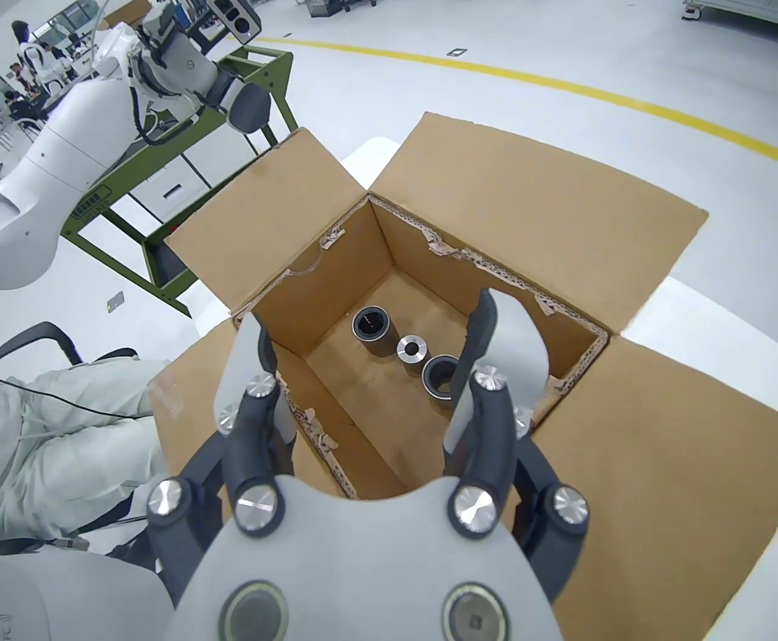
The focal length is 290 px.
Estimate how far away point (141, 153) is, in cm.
63.2
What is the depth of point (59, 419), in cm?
59.1
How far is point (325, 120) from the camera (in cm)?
206.9
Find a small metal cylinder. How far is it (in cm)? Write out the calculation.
Pixel: (371, 326)
Edge pixels: (360, 340), (392, 323)
Apparent size = sqrt((392 - 360)^2 + (340 - 323)^2) = 36 px
Real size ≈ 4.6 cm
Distance from the camera = focal length * real size / apparent size = 290 * 4.6 / 36 = 37.1 cm
